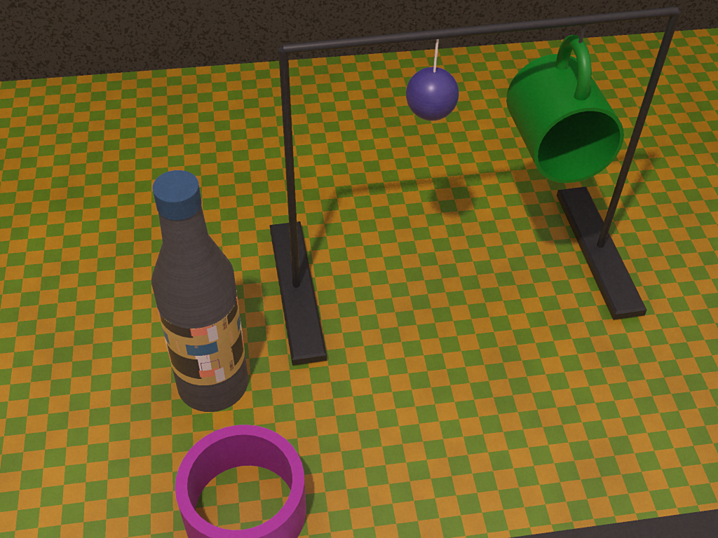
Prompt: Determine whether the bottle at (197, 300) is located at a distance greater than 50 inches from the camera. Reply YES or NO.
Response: NO

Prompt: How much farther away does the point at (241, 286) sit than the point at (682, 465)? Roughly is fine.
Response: 4 inches

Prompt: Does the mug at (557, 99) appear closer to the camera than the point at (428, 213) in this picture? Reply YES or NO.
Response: YES

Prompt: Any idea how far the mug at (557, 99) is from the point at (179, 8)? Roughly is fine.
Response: 19 inches

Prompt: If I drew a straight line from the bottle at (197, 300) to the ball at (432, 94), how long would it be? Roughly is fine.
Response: 9 inches

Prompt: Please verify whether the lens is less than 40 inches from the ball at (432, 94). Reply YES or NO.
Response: YES

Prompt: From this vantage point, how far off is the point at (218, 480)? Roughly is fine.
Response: 28 inches

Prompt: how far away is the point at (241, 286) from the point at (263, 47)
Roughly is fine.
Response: 13 inches

